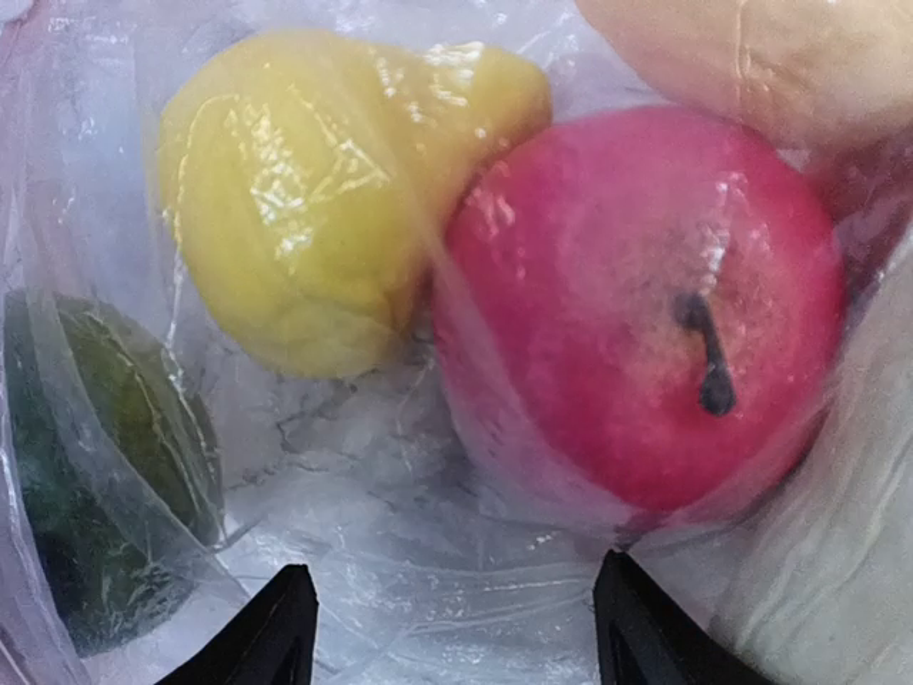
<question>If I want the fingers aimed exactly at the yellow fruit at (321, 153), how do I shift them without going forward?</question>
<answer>left by 2cm, up by 8cm</answer>
